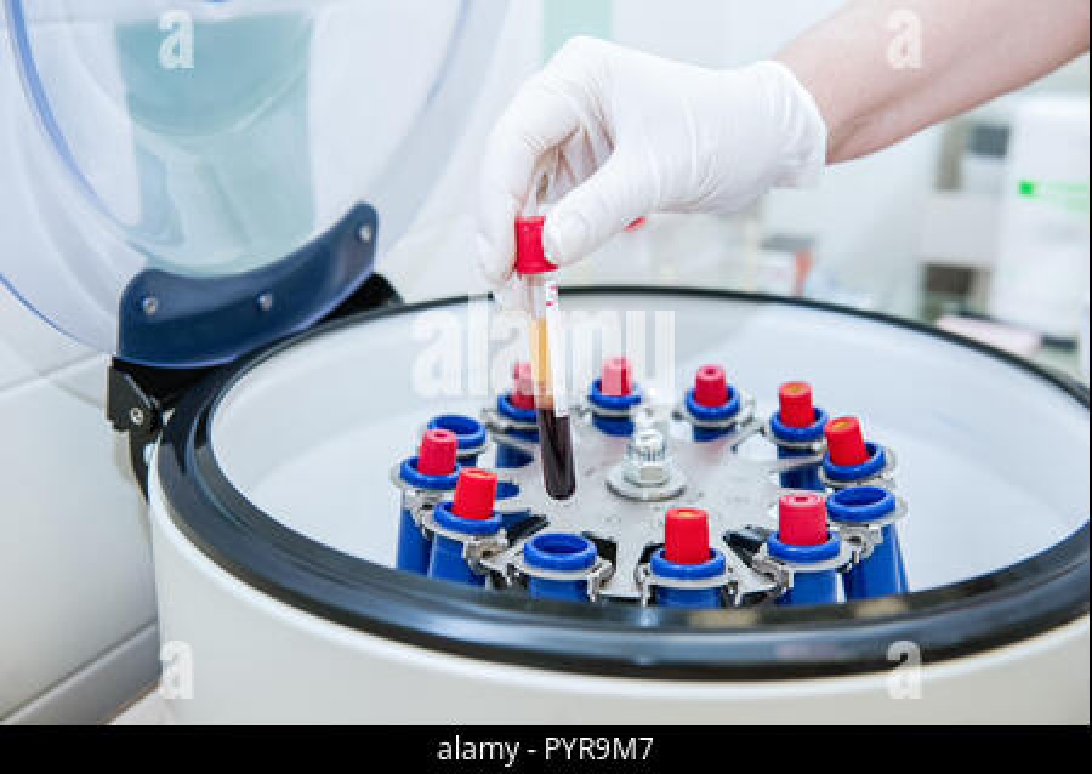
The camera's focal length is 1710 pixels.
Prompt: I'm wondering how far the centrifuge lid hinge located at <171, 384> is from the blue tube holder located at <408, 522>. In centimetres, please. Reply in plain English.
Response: The real-world distance between the blue tube holder located at <408, 522> and the centrifuge lid hinge located at <171, 384> is approximately 11.9cm.

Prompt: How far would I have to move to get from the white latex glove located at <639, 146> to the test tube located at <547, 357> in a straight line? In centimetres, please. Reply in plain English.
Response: The test tube located at <547, 357> lies at a distance from the white latex glove located at <639, 146> of about 9.7cm.

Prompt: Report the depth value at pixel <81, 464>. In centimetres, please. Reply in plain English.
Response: The range from the camera to pixel <81, 464> is 73.3cm.

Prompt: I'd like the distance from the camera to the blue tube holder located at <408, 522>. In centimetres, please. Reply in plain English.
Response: In camera coordinates, the blue tube holder located at <408, 522> has a depth of 67.6cm.

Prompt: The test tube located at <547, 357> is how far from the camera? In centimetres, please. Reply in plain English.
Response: Measured from the camera, the test tube located at <547, 357> is 66.1cm away.

